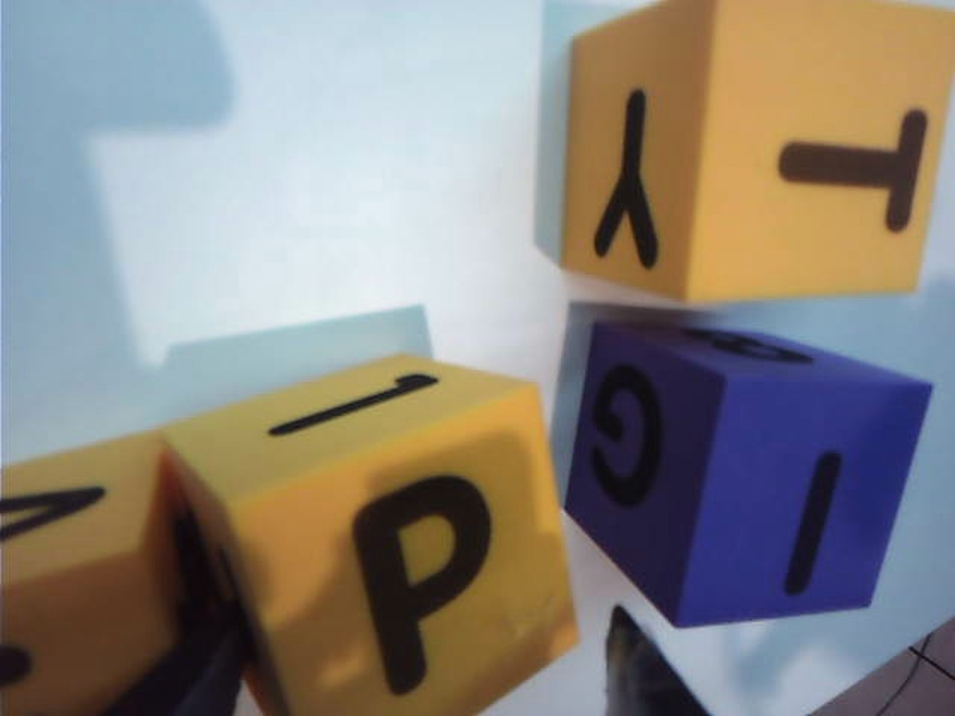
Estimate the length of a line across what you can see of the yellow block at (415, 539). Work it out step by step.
Actual size ≈ 5.0 cm
Edges: (240, 593), (556, 497)
Size in pixels = √((556 − 240)² + (593 − 497)²) = 330 px
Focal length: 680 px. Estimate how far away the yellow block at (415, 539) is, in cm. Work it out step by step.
Distance from the camera = focal length × actual size ÷ size in pixels = 680 × 5.0 ÷ 330 = 10.3 cm
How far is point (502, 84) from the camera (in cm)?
14.2
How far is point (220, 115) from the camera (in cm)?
12.6
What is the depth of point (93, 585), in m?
0.091
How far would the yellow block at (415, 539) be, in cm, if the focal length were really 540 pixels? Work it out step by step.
Distance from the camera = focal length × actual size ÷ size in pixels = 540 × 5.0 ÷ 330 = 8.2 cm
